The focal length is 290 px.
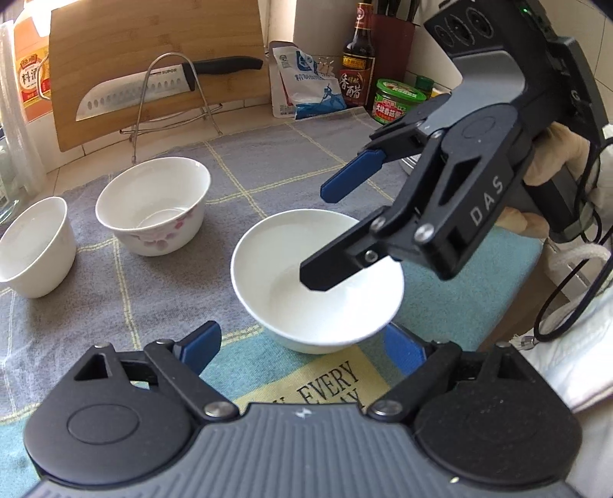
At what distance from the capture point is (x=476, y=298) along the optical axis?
238mm

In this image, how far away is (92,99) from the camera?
0.899 ft

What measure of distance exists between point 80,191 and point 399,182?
43.8cm

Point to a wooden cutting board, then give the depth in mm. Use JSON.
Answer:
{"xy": [153, 57], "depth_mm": 302}

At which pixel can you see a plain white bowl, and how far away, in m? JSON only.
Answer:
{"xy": [287, 303], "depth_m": 0.184}

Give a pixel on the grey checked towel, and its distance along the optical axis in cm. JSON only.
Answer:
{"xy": [161, 290], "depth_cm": 21.6}

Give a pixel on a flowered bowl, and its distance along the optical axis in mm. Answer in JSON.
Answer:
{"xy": [153, 207], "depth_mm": 267}

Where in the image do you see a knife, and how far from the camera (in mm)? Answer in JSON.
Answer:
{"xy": [153, 88], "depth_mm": 319}

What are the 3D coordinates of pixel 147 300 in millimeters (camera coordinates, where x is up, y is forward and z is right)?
(-36, 208, -127)

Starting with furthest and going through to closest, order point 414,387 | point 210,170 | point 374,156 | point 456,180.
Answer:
point 210,170
point 374,156
point 456,180
point 414,387

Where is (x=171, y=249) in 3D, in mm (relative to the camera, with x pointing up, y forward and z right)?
(6, 226, -112)

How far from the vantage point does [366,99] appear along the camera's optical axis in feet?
1.726

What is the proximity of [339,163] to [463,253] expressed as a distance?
0.323m

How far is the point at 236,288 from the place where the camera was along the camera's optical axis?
15.5cm

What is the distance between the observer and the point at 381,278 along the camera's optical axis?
0.167 m

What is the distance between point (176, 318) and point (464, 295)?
9.96 inches

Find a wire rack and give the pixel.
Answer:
[172,114]

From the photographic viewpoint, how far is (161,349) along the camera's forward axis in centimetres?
9.2

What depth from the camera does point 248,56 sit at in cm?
36.7

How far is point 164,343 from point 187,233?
0.465ft

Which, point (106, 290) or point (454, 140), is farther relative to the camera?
point (106, 290)

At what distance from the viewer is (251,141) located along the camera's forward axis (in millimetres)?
405

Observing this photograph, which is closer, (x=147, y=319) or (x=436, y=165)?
(x=436, y=165)
